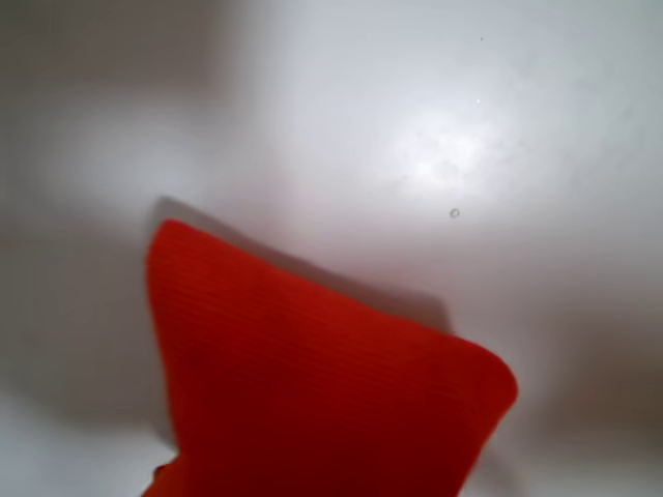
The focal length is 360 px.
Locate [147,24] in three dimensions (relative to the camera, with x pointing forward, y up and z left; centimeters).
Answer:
(7.9, 5.1, 4.0)

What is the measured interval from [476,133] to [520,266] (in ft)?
0.16

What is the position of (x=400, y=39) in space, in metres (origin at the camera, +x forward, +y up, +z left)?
(0.086, 0.051, -0.017)

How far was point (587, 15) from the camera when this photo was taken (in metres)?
0.09

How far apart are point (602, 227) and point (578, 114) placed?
0.04 meters

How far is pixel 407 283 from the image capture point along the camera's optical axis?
118 mm

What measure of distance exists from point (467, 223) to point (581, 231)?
0.04 metres

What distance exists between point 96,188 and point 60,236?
0.02 meters

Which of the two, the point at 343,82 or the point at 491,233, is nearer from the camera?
the point at 343,82

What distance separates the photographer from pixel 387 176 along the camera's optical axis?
10.1 cm

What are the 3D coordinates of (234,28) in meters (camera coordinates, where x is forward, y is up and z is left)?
(0.081, 0.051, 0.021)

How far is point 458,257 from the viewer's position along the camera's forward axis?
116mm

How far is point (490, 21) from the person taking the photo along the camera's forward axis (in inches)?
3.42

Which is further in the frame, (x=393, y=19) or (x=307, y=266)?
(x=307, y=266)

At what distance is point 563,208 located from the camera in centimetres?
11.4

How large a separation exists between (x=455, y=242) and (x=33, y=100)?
0.12 m

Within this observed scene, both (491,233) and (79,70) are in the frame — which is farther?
(491,233)

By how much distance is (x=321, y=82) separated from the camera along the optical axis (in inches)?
3.47

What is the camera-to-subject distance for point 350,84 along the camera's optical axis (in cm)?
8.9

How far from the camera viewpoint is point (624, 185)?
11.3 centimetres

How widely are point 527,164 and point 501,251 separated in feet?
0.09
